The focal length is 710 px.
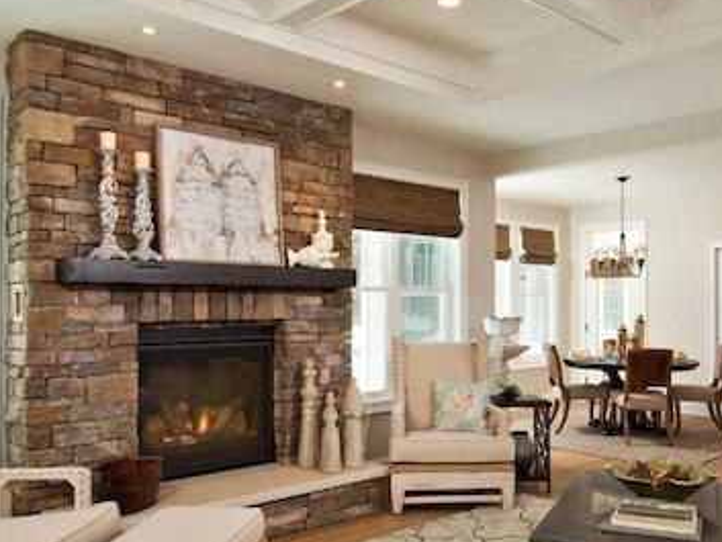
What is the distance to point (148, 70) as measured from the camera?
3900 millimetres

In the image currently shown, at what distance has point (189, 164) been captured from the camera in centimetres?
396

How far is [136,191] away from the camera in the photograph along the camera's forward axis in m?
3.81

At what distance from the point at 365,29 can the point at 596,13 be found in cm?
122

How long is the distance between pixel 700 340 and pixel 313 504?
18.6ft

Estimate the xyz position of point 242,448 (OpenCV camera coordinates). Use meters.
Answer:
(-0.70, 1.07, 4.31)

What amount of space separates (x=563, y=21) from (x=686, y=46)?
2.03 ft

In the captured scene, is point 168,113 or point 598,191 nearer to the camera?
point 168,113

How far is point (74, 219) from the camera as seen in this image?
3620 mm

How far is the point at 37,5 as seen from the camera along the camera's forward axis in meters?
3.23

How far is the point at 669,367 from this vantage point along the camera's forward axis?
6068 millimetres

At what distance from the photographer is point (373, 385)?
210 inches

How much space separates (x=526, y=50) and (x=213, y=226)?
204cm

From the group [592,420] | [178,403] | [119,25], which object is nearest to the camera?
[119,25]

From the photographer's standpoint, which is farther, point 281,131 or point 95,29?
point 281,131

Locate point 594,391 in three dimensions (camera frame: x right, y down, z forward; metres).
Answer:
(2.17, 1.12, 6.41)

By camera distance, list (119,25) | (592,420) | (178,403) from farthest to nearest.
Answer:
1. (592,420)
2. (178,403)
3. (119,25)

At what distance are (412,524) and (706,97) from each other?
10.3ft

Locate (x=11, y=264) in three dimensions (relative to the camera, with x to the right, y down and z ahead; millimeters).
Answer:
(-1681, -22, 3617)

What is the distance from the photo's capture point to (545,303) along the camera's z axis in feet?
29.0

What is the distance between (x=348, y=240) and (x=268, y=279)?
2.57ft

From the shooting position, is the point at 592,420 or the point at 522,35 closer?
the point at 522,35

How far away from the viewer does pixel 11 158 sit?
3630mm
